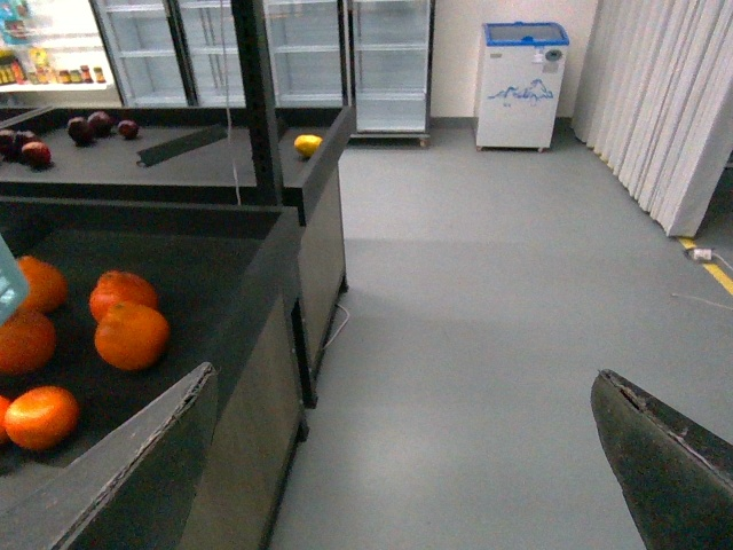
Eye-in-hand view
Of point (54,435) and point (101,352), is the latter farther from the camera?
Yes

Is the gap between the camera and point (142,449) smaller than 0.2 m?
Yes

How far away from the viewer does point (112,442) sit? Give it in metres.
0.074

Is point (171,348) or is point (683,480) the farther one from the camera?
point (171,348)

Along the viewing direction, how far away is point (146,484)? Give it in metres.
0.073

